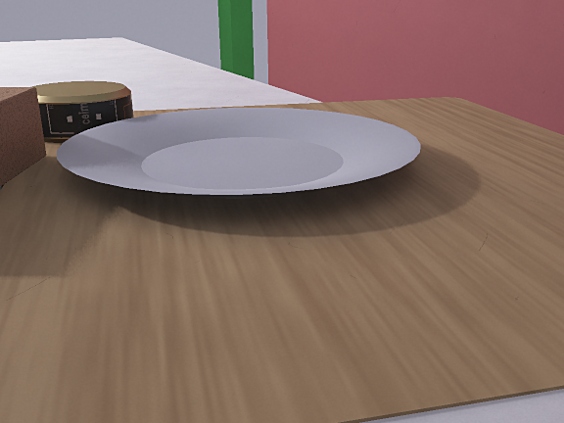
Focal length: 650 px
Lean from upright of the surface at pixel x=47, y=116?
0 degrees
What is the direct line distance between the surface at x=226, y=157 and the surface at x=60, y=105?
13.9cm
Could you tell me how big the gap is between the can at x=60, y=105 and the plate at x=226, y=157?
1.6cm
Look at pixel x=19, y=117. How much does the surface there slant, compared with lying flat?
90 degrees
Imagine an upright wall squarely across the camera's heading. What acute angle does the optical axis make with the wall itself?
70 degrees
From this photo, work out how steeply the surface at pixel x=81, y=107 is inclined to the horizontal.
88 degrees
